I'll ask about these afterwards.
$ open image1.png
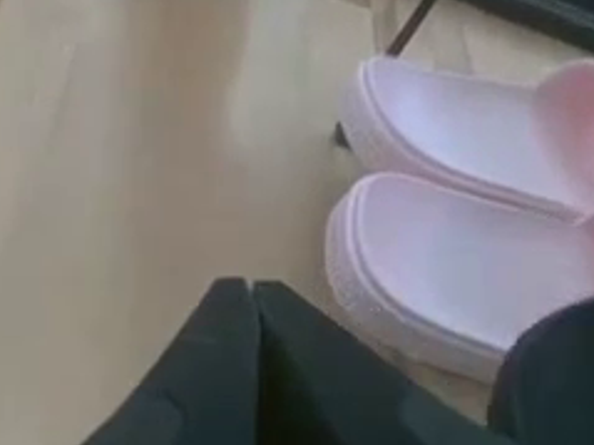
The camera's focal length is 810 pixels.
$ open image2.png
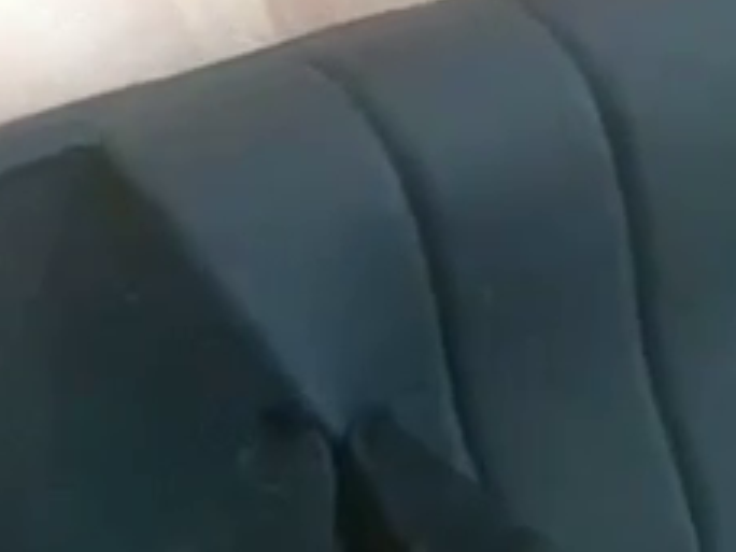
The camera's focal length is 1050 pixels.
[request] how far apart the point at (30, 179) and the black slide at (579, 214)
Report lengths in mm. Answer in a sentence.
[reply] They're about 64 mm apart.
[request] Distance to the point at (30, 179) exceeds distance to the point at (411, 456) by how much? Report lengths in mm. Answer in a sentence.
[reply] The point at (30, 179) sits 21 mm further back.
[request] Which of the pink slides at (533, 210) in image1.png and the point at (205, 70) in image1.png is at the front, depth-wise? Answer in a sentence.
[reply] It looks like the pink slides at (533, 210) in image1.png is nearer.
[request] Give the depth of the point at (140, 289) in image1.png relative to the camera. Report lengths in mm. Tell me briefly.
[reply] Roughly 364 mm.
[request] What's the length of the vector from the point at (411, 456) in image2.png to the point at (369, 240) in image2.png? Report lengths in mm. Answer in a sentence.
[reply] I'd say 30 mm.
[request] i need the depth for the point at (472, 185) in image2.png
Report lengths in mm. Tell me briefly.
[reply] Close to 121 mm.
